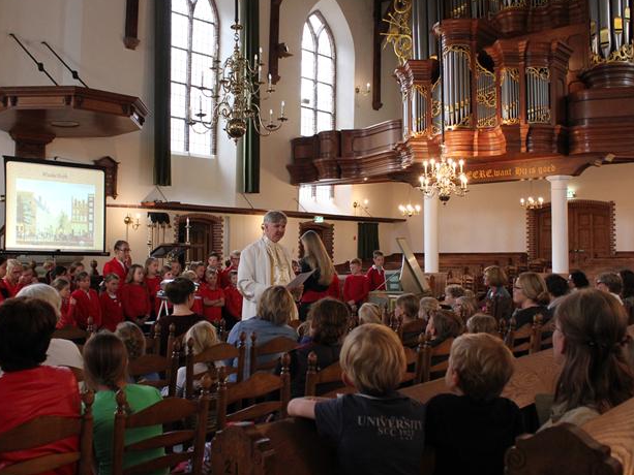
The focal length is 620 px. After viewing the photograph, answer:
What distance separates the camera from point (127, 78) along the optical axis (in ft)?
44.4

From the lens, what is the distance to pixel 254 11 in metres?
15.5

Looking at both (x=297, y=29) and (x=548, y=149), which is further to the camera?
(x=297, y=29)

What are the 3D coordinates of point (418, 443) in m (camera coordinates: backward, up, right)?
(-1.97, -0.65, 0.32)

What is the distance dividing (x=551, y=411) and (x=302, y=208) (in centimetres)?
1545

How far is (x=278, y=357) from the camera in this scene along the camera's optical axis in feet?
12.5

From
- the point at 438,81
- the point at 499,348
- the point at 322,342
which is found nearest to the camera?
the point at 499,348

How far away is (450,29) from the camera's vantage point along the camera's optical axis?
1285 centimetres

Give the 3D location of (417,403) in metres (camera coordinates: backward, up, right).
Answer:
(-2.07, -0.55, 0.33)

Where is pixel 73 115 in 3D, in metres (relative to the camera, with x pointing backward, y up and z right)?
(-10.80, 2.14, -4.25)

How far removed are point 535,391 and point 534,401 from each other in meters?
0.10

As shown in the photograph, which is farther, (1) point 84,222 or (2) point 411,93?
(2) point 411,93

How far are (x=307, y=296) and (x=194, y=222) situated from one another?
7.26 metres

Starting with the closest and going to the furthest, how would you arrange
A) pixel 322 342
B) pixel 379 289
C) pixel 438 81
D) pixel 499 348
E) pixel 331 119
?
pixel 499 348
pixel 322 342
pixel 379 289
pixel 438 81
pixel 331 119

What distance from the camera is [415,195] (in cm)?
2098

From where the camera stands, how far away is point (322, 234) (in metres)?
18.5

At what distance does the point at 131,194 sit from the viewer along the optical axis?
13655 mm

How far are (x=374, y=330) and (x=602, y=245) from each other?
17031 millimetres

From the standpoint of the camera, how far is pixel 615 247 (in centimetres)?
1722

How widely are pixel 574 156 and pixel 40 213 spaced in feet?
32.6

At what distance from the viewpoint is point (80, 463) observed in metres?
2.01

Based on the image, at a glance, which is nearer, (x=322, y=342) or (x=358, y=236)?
(x=322, y=342)

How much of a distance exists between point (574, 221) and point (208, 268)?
42.0ft
